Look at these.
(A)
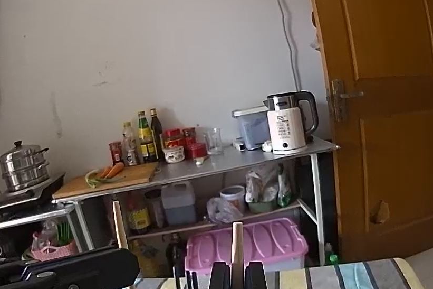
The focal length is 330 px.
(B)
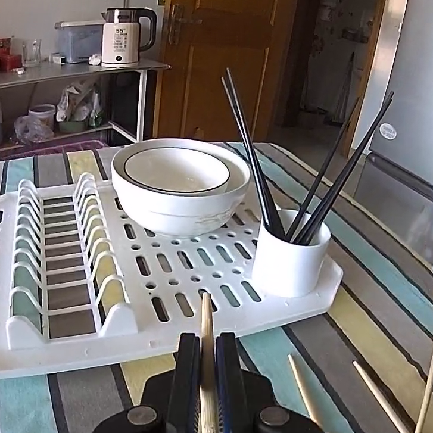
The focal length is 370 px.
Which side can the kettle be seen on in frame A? Right.
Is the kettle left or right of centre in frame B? Left.
